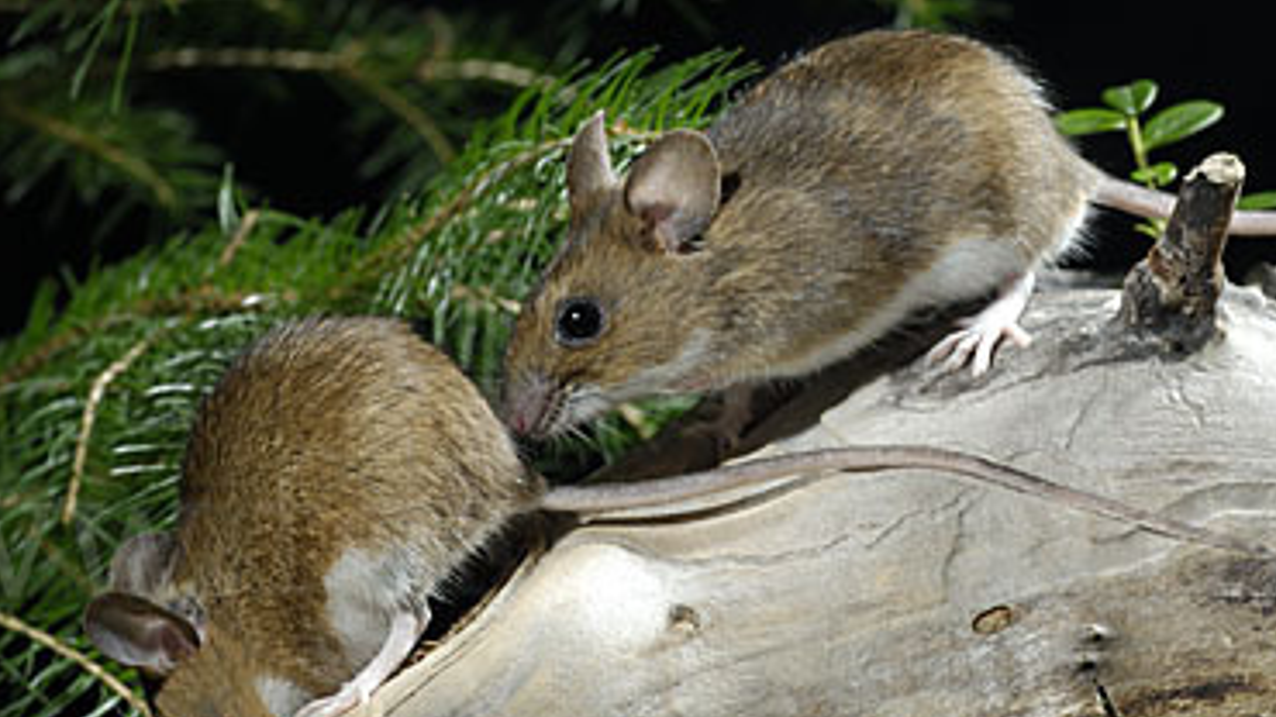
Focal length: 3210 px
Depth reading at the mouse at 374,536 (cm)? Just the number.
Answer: 49.2
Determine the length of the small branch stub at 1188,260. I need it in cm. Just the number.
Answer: 2.9
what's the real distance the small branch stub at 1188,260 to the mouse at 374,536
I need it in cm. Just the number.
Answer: 13.0
